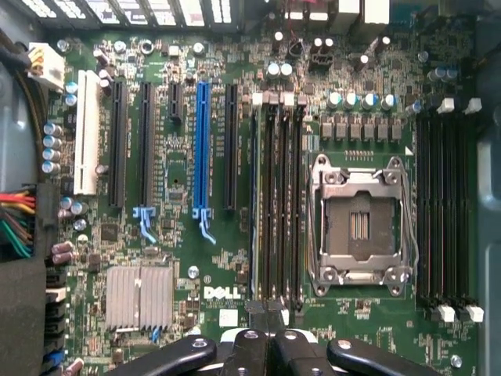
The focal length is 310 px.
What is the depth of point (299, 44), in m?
0.22
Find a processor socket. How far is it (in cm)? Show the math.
Pixel: (359, 228)
Opposite edges: (362, 284), (363, 168)
Apparent size = √((363 - 362)² + (284 - 168)²) = 116 px
Real size ≈ 8.5 cm
Depth = focal length · real size / apparent size = 310 · 8.5 / 116 = 22.7 cm
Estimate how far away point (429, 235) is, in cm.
23.0
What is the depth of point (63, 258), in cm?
21.5
